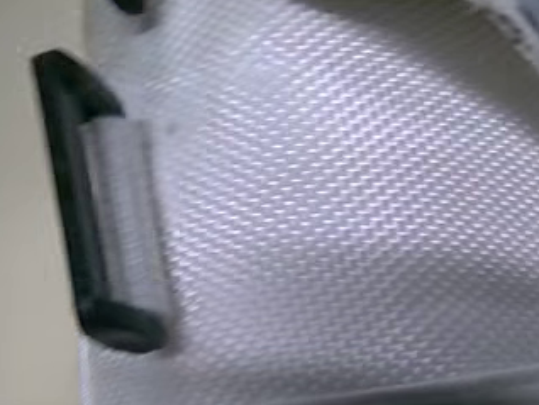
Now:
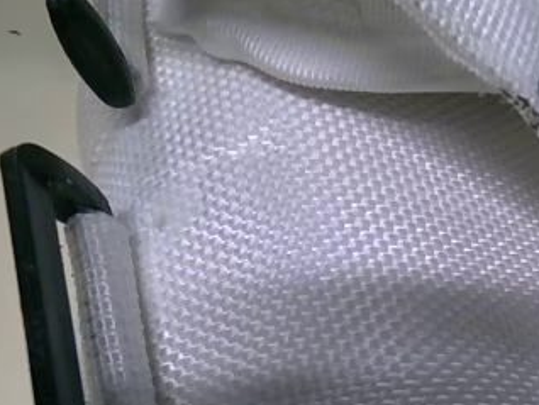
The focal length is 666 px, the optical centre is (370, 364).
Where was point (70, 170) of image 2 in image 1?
on the gripper
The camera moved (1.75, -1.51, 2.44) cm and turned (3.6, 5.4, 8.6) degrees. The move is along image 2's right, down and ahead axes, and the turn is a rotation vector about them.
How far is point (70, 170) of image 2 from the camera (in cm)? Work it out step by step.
Same point in image 1: it moves with the camera, so can't triangulate
Depth ≈ 7.2 cm
